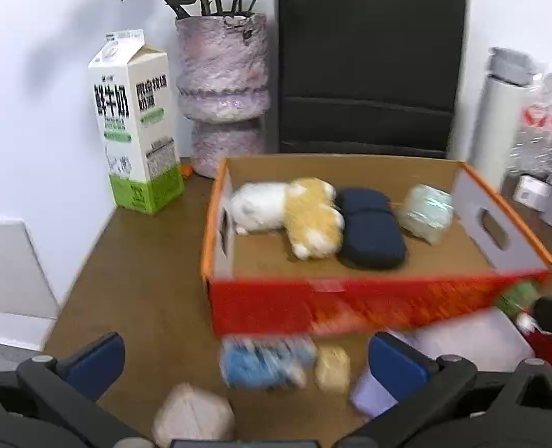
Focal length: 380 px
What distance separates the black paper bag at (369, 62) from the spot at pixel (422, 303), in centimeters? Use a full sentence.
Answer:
A string stretched from the black paper bag at (369, 62) to the spot at pixel (422, 303) would measure 33.1 cm.
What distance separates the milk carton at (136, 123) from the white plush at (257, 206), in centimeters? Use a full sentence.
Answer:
A string stretched from the milk carton at (136, 123) to the white plush at (257, 206) would measure 17.0 cm.
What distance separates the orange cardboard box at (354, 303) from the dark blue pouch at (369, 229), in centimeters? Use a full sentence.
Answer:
A string stretched from the orange cardboard box at (354, 303) to the dark blue pouch at (369, 229) would measure 12.9 cm.
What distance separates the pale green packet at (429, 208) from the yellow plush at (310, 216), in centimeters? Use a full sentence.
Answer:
A string stretched from the pale green packet at (429, 208) to the yellow plush at (310, 216) would measure 14.1 cm.
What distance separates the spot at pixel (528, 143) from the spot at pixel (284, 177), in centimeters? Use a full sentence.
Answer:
A string stretched from the spot at pixel (528, 143) to the spot at pixel (284, 177) would measure 47.9 cm.
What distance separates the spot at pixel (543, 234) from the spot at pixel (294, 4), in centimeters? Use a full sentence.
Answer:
A string stretched from the spot at pixel (543, 234) to the spot at pixel (294, 4) would measure 47.6 cm.
